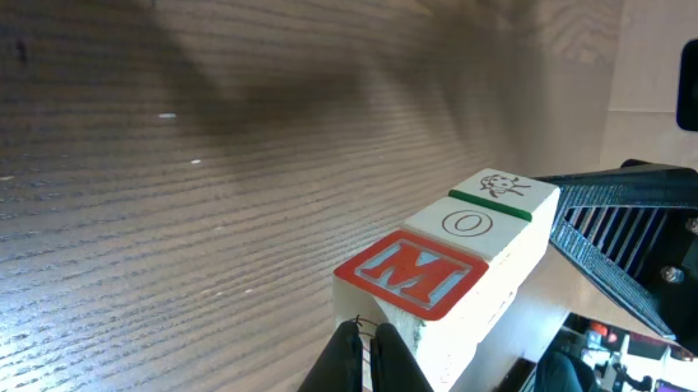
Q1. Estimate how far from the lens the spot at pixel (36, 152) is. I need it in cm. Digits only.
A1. 11.1

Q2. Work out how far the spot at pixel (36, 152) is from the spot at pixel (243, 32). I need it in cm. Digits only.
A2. 7.5

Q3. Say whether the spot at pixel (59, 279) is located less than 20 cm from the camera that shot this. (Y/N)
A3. Y

